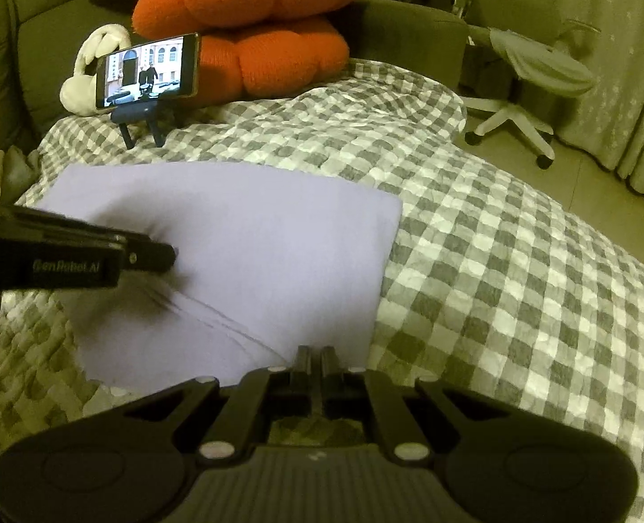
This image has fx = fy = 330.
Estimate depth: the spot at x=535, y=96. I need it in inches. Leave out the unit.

47.4

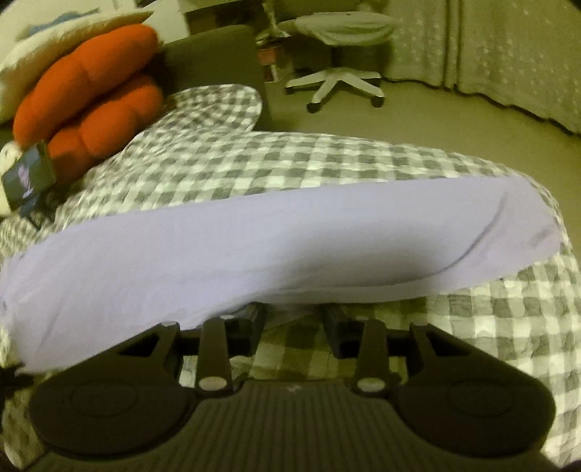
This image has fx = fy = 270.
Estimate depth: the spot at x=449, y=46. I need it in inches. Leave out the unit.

40.3

